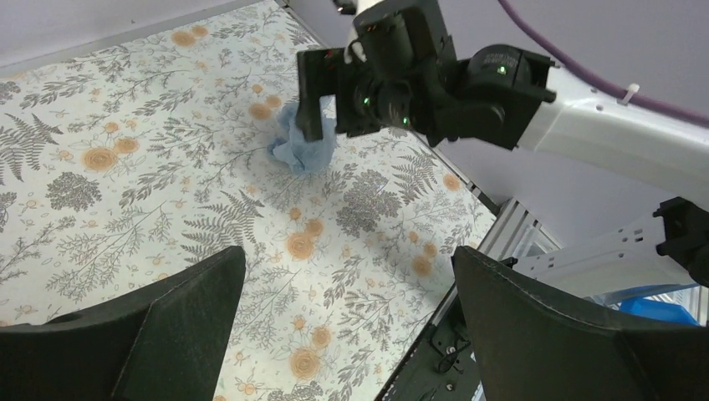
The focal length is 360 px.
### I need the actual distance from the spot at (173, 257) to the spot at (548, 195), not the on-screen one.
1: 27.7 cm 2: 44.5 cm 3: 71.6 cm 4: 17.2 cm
3

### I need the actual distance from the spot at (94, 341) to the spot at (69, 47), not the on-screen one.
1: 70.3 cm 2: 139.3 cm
1

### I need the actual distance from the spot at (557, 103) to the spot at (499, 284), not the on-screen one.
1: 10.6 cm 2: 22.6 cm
2

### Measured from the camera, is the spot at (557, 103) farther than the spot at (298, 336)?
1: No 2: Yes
1

